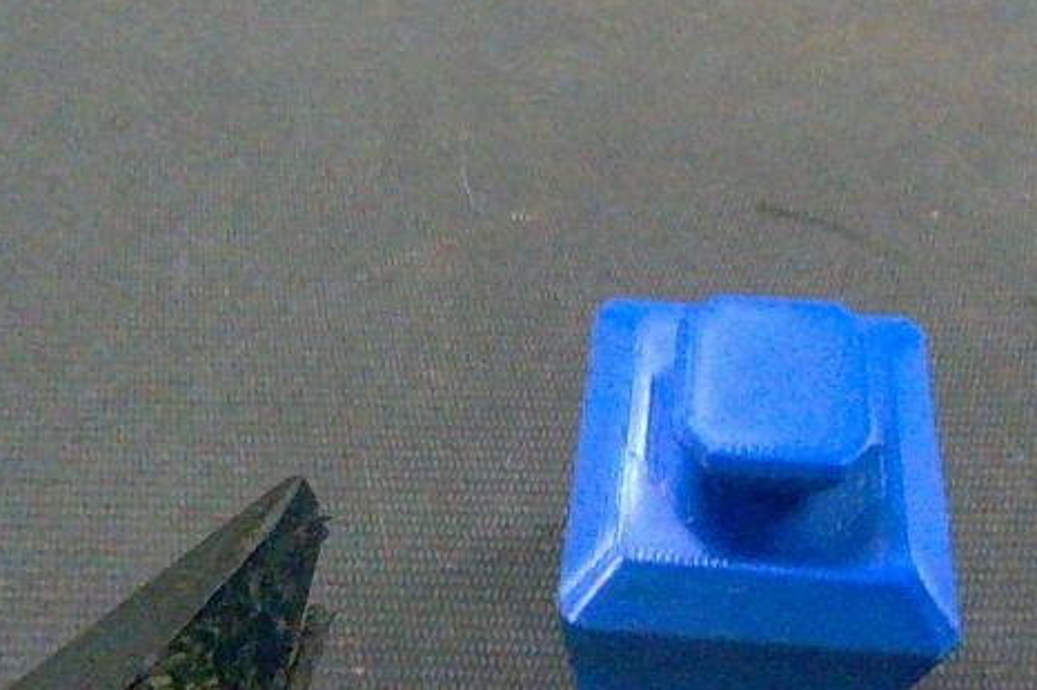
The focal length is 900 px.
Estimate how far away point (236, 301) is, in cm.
22.2
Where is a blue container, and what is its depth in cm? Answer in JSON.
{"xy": [759, 573], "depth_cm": 9.9}
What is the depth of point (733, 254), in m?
0.232
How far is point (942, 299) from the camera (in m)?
0.223
